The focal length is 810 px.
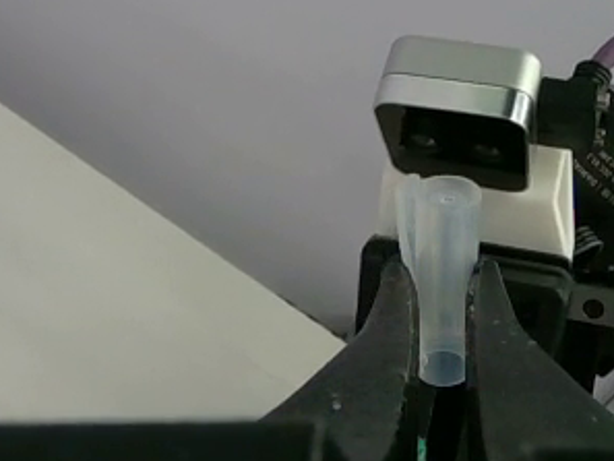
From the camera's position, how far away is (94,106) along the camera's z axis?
86.0cm

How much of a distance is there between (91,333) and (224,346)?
0.123 meters

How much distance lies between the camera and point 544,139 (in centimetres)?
22.0

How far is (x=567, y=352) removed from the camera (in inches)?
9.35

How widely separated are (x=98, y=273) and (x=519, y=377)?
642 millimetres

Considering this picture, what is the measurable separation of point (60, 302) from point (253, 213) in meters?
0.268

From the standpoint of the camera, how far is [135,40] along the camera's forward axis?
827 millimetres

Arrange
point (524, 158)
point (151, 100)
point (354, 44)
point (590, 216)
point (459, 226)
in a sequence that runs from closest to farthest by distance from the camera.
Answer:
point (459, 226) < point (524, 158) < point (590, 216) < point (354, 44) < point (151, 100)

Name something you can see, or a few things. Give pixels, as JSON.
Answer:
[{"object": "clear cap", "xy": [441, 249]}]

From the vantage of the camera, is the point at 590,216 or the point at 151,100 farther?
the point at 151,100

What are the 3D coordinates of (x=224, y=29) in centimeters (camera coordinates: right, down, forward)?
(-7.9, -19.6, 80.6)

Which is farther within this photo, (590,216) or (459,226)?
(590,216)

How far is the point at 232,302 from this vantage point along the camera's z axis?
30.88 inches

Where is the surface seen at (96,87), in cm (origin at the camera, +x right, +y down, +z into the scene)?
(-20.8, -14.4, 85.3)

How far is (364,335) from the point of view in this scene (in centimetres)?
10.8

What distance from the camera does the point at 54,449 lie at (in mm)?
38

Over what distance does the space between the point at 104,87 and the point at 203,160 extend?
4.73 inches

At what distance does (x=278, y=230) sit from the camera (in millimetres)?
877
